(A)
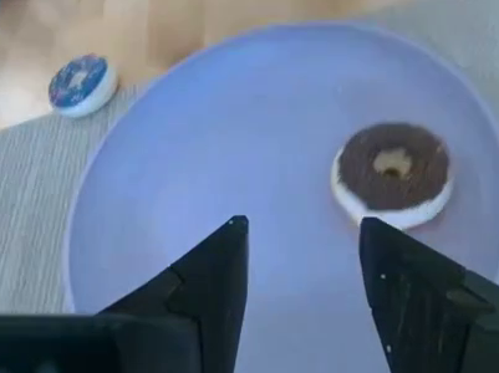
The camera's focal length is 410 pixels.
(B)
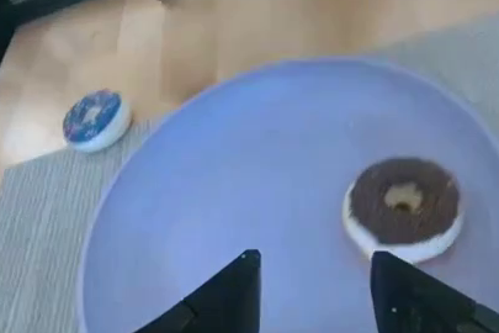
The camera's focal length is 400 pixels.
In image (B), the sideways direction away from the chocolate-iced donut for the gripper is left.
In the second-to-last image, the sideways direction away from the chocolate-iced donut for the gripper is left.
